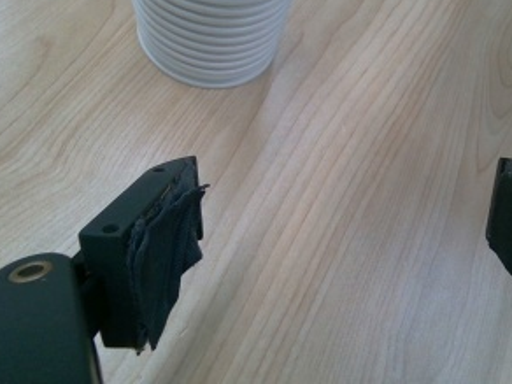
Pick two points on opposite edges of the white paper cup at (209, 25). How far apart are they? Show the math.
True size ≈ 6.7 cm
Edges: (137, 25), (283, 25)
Size in the image = 283 - 137 = 146 px
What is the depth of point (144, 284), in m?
0.07
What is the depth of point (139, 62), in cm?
18.7
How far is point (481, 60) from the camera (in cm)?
25.7
